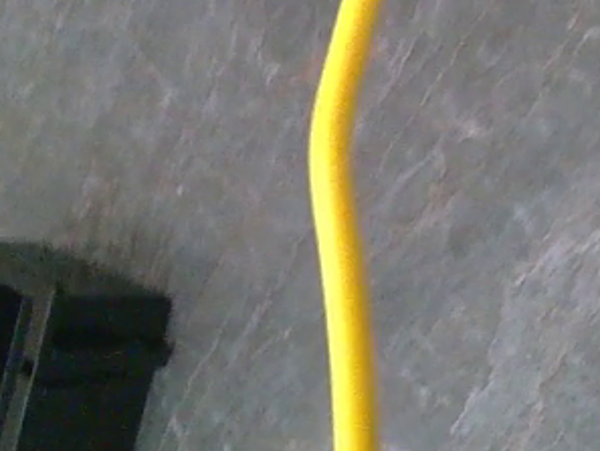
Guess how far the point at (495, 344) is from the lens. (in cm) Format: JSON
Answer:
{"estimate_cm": 29.4}
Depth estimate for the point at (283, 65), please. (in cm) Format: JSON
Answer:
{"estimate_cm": 35.8}
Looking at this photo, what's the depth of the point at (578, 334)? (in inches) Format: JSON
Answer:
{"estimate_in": 10.9}
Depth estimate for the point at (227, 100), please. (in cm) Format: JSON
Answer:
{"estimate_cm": 37.5}
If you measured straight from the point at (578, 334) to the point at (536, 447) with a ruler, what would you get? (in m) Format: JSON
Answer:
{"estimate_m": 0.044}
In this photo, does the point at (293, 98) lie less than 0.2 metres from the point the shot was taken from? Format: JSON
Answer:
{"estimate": false}
